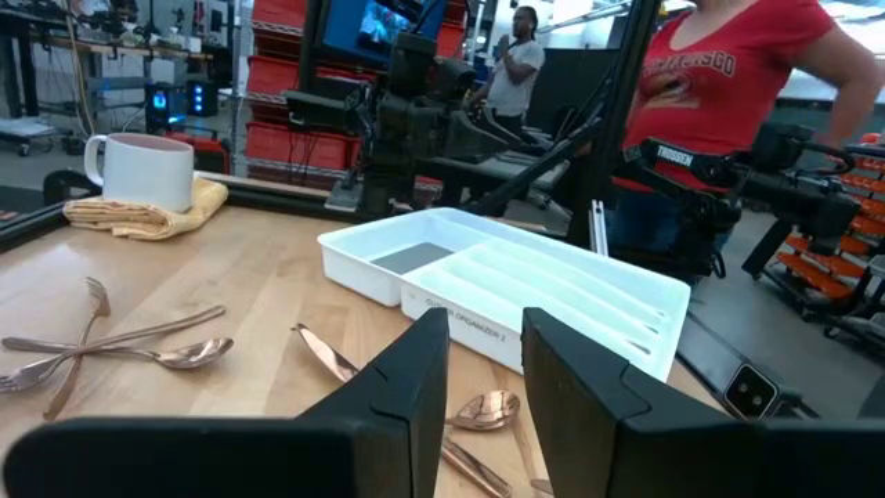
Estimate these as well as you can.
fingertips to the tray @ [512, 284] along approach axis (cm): 41.1
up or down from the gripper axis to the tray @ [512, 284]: down
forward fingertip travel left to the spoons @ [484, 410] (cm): 20.0
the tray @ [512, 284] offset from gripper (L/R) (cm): 7.0 right
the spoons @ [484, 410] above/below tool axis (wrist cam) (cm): 18.6 down
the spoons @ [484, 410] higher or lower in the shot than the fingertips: lower
